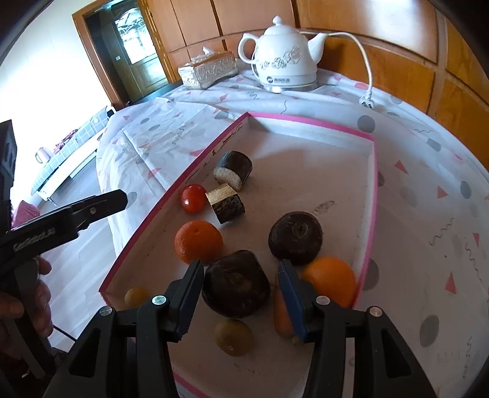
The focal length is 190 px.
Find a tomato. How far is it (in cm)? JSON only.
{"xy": [193, 198], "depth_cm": 17.9}
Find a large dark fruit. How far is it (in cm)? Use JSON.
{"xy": [236, 284], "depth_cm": 10.7}
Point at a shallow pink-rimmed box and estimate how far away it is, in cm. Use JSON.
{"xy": [305, 121], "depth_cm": 21.7}
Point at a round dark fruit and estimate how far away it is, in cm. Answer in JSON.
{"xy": [296, 237], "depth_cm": 13.3}
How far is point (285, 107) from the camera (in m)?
0.287
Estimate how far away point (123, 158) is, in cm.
32.1
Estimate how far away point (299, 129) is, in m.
0.226
